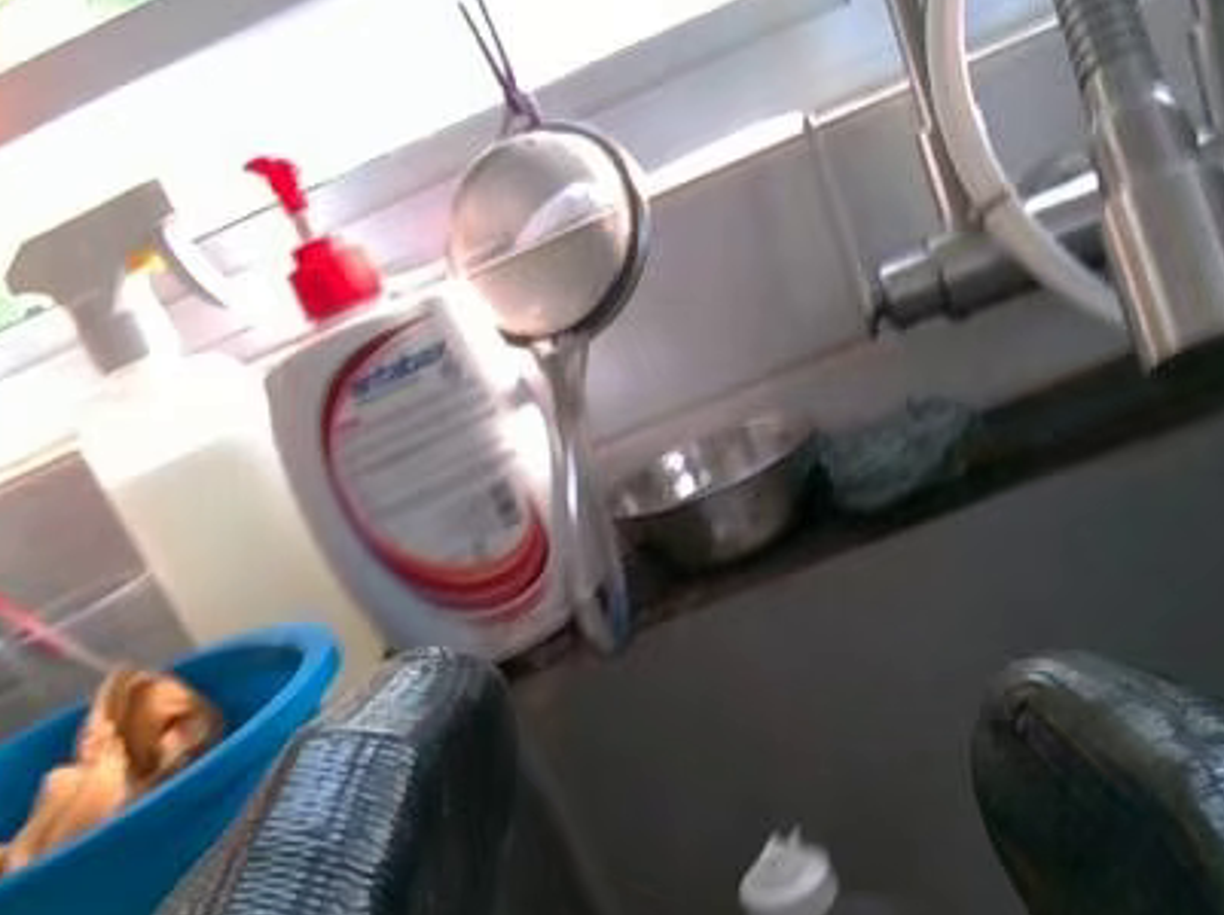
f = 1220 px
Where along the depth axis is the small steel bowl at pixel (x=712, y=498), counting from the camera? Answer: 17.2 inches
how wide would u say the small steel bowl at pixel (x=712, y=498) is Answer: 2.9 inches
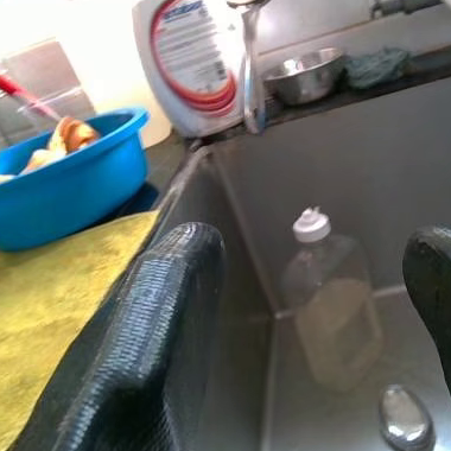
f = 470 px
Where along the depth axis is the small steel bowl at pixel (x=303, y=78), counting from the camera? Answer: 17.0 inches
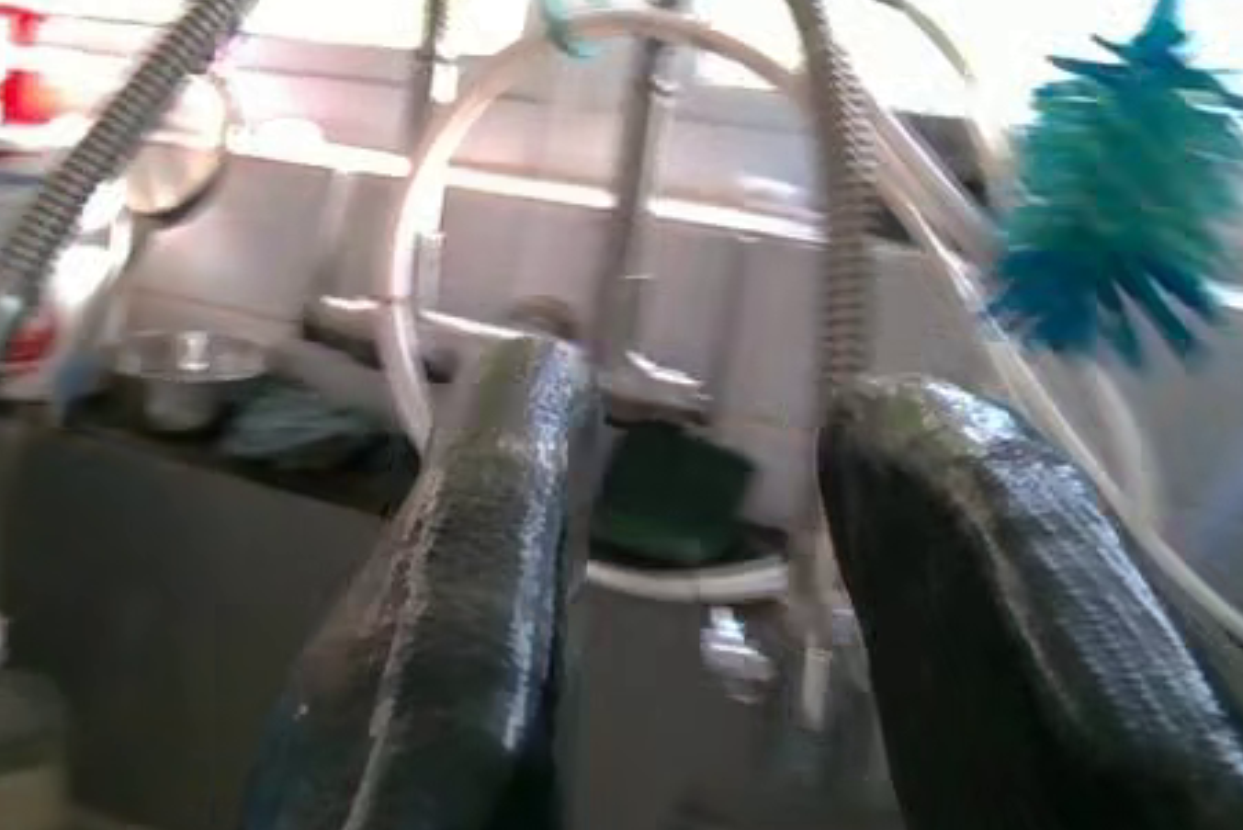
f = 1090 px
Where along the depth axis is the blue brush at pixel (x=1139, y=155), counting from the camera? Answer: 10.6 inches
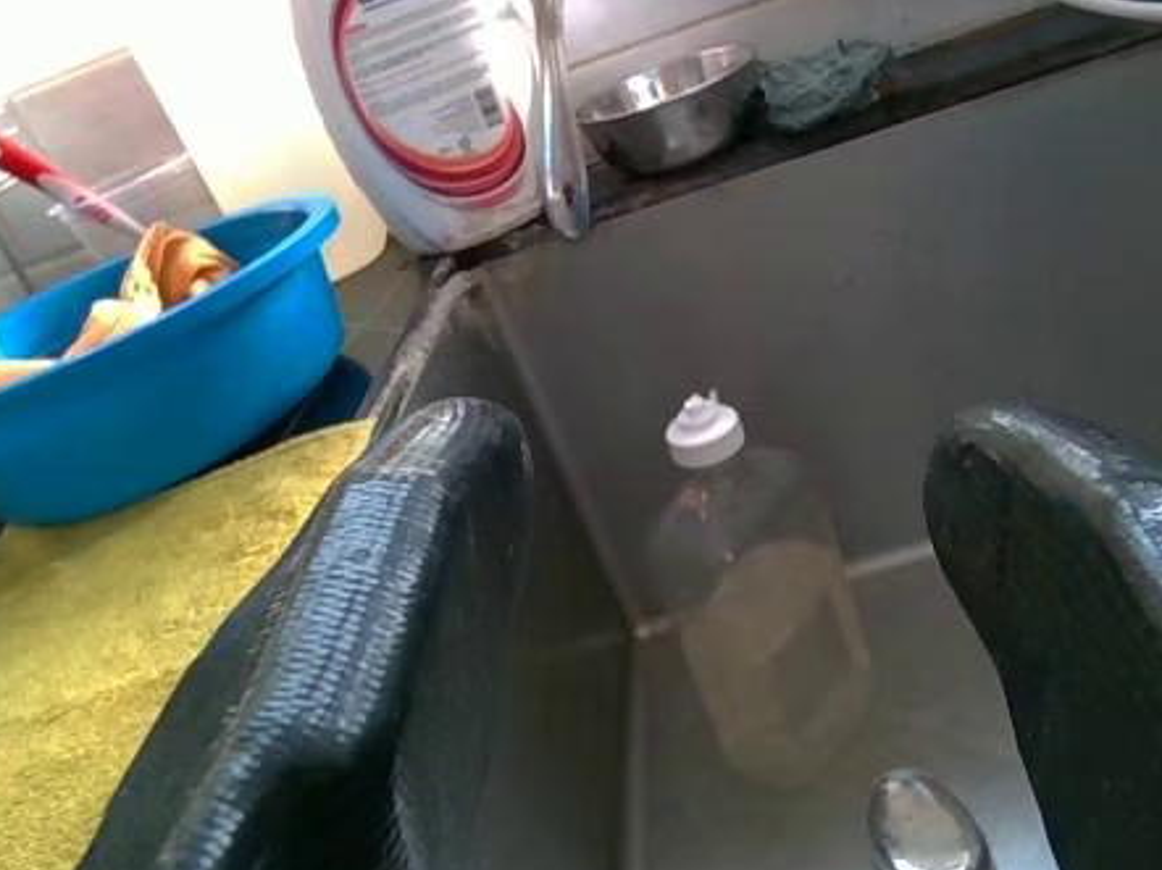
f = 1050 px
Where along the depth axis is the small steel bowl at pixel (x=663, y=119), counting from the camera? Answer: 17.5 inches
